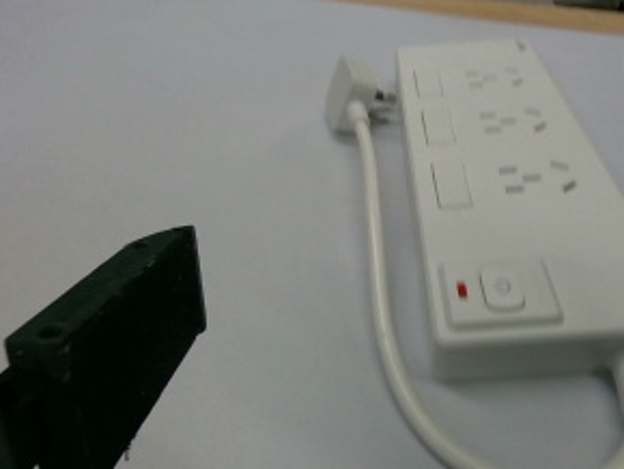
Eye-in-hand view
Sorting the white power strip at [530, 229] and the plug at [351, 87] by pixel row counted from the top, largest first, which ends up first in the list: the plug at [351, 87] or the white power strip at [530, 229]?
the white power strip

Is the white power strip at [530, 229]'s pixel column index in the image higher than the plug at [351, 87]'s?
yes

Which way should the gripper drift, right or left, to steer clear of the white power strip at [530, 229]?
left

